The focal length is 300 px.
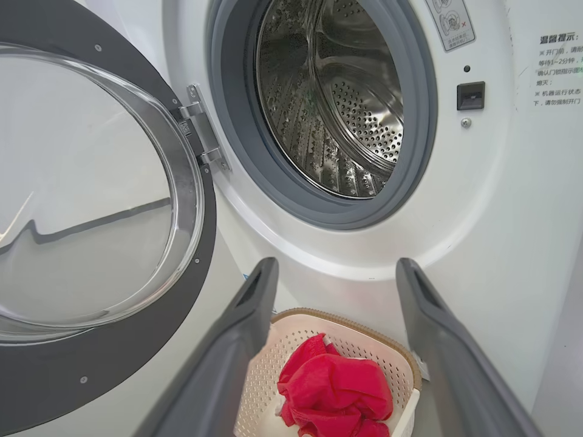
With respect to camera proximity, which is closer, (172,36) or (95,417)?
(172,36)

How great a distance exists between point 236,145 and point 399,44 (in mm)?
335

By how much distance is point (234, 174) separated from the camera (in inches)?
23.74

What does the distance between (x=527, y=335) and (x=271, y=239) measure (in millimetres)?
442

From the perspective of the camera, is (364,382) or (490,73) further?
(364,382)

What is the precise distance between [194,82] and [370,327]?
0.520 meters

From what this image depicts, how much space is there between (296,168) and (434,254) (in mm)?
337

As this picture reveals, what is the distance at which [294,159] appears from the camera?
2.041 ft

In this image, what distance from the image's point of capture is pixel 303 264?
55.8cm

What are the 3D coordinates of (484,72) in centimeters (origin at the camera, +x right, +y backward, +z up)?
(16.7, -25.2, 12.8)

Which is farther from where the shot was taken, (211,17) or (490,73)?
(211,17)

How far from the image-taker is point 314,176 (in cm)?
61.1

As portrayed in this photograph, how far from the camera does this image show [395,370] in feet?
1.486

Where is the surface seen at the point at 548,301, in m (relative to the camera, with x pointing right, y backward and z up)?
(0.273, -0.282, -0.087)

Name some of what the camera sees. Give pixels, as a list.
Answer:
- perforated steel drum (333, 108)

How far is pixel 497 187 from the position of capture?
0.881ft

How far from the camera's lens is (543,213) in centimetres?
25.1

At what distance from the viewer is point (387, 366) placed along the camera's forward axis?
47.0 cm
